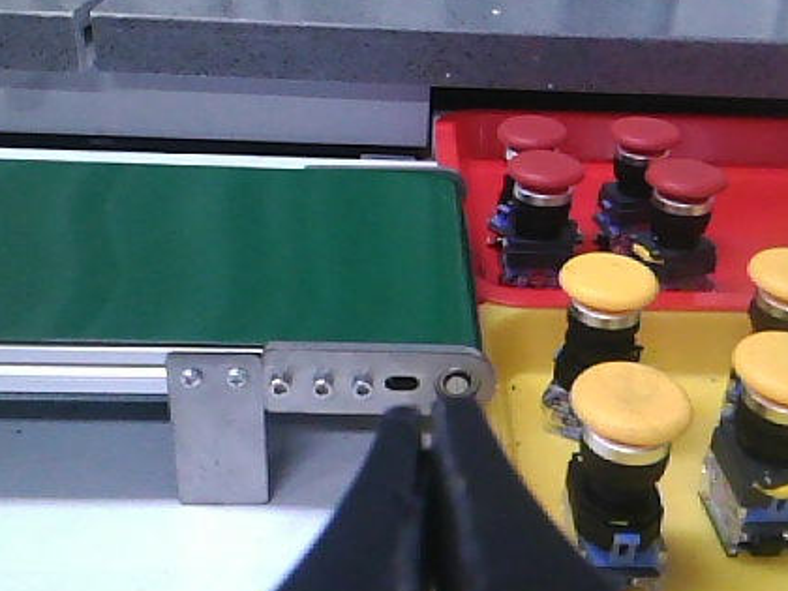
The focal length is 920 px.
Input: Measuring sideways from the red button at 680,179, which edge of the frame, right or left, could a ruler reach in the shortest distance?
[A] left
[B] right
Output: [B]
Input: In a NumPy image array indexed as img[row, col] with row 0 at the top, is the row index of the red button at 680,179 smaller than that of the yellow button at 625,402?
[A] yes
[B] no
Output: [A]
